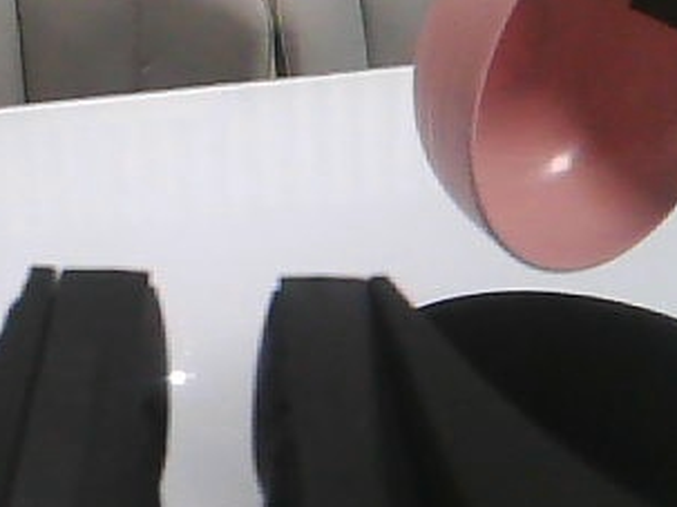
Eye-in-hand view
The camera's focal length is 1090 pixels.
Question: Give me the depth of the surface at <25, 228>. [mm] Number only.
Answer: 706

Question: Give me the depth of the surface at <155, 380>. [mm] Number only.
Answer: 99

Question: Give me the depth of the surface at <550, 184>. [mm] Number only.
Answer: 412

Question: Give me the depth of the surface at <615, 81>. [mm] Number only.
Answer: 413

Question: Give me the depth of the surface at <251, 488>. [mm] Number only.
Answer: 496

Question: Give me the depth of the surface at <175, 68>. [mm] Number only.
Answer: 1148

